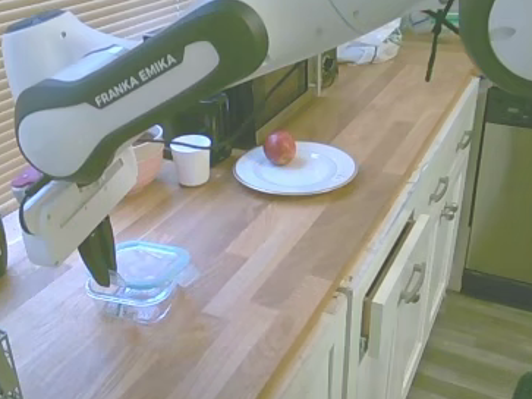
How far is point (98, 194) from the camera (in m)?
0.707
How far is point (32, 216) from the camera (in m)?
0.621
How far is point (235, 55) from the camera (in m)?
0.429
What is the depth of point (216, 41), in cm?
42.7
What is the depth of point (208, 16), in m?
0.425
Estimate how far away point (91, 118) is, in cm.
48.3
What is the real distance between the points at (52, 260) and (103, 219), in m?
0.110
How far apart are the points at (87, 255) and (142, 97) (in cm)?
33.8
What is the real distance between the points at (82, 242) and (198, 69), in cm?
35.8
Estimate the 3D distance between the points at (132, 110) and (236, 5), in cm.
12.0
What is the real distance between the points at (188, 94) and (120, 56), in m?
0.146
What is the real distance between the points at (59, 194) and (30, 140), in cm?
14.4
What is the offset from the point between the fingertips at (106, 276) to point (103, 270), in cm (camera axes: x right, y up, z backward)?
0.1, 1.2, 2.5
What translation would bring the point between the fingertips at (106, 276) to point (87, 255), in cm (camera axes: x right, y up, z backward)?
-1.8, 3.2, 3.5
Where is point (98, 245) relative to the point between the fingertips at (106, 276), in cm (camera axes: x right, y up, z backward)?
-0.1, 4.6, 4.4
